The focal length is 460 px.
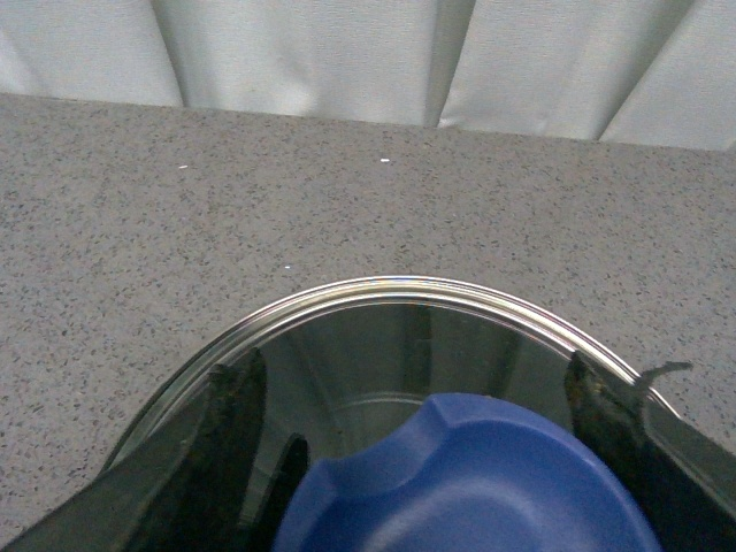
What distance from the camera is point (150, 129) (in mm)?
332

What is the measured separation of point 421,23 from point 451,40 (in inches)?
1.07

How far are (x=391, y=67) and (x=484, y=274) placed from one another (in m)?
0.156

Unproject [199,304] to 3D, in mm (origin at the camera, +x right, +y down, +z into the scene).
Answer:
(-91, 11, 247)

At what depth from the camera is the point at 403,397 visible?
196mm

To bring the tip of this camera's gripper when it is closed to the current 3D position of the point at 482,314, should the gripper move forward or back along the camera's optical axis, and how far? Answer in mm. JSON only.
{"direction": "forward", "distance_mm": 45}

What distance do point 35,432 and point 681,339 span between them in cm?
32.7

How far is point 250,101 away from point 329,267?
17.1 centimetres

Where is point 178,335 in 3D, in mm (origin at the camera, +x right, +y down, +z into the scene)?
(-97, 27, 235)

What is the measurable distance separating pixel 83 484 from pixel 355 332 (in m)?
0.138

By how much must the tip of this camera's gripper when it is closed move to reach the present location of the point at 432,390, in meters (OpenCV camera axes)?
(0.016, 0.025, 0.084)

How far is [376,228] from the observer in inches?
11.29

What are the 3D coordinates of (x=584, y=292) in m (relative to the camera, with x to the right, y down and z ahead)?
(0.127, 0.006, 0.266)

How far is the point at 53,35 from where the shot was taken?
1.012ft

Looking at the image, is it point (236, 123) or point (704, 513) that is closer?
point (704, 513)

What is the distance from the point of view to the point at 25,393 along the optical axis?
8.38 inches

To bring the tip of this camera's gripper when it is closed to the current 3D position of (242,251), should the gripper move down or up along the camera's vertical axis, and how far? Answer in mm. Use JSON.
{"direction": "up", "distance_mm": 37}

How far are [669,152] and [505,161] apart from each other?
0.436ft

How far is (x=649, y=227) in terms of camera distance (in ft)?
0.986

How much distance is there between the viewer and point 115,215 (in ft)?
0.926

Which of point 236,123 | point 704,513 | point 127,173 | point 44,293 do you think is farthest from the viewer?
point 236,123

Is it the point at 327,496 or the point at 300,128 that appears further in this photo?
the point at 300,128

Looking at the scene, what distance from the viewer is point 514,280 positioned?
268 millimetres

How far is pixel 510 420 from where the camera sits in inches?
2.88

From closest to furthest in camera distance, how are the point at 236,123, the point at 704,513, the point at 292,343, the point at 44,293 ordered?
the point at 704,513 < the point at 292,343 < the point at 44,293 < the point at 236,123

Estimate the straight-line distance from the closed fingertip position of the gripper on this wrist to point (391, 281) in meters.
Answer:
0.050

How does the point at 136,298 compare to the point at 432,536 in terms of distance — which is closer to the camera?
the point at 432,536
